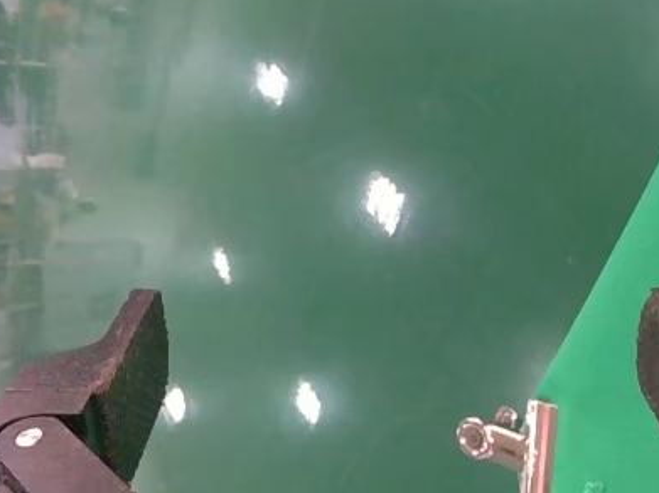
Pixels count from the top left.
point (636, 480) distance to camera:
38.4 centimetres.
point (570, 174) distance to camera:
41.5 centimetres.
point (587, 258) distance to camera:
40.8 centimetres.
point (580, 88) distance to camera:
40.6 centimetres.
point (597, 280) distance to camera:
39.0 centimetres.
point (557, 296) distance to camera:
42.7 centimetres.
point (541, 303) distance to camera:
43.8 centimetres.
